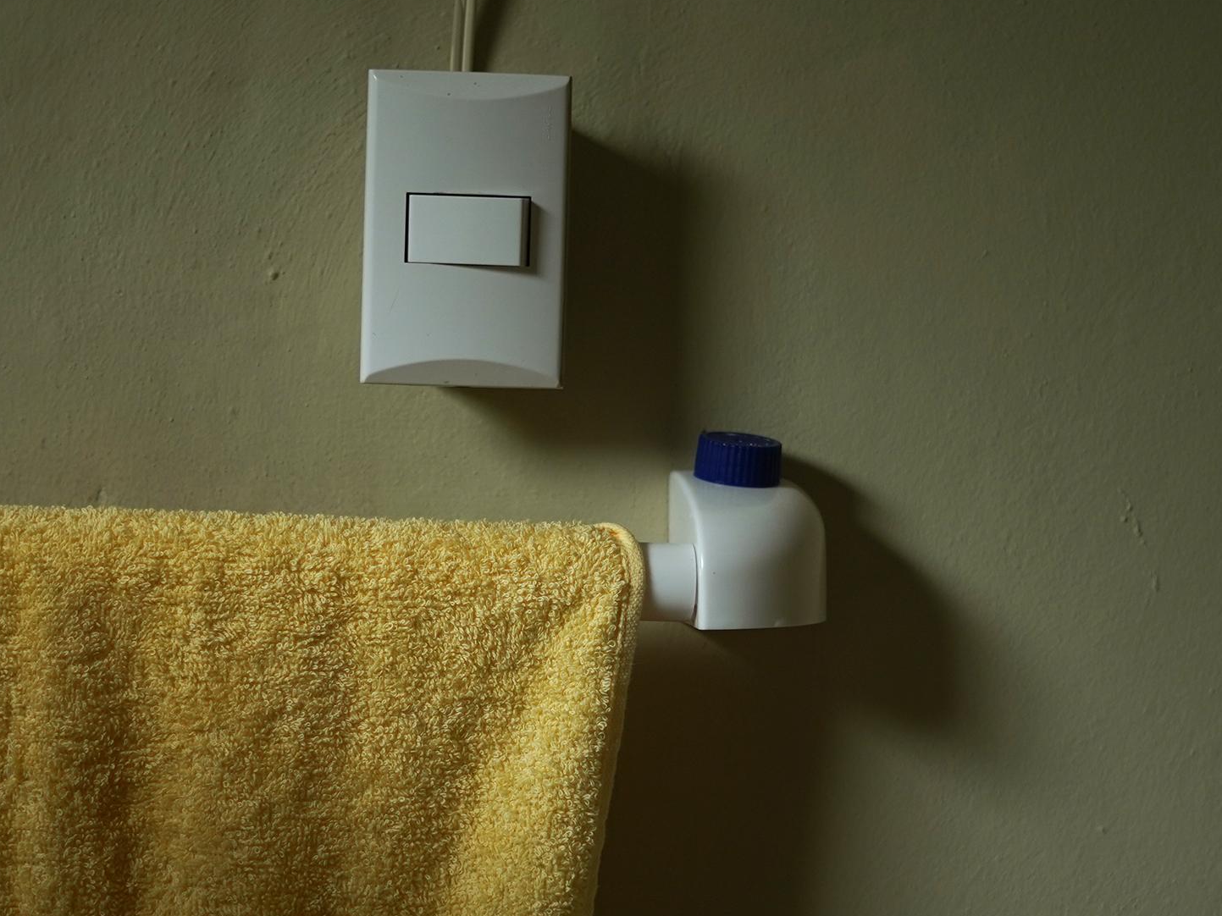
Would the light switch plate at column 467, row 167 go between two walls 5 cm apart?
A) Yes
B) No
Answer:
B)
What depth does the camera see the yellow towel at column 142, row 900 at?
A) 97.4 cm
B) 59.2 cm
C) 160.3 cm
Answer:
B)
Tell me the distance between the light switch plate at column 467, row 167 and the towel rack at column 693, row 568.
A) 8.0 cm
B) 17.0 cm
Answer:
B)
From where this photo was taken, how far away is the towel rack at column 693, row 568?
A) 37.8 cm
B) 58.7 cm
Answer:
B)
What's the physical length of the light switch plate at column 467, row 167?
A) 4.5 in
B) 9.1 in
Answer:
A)
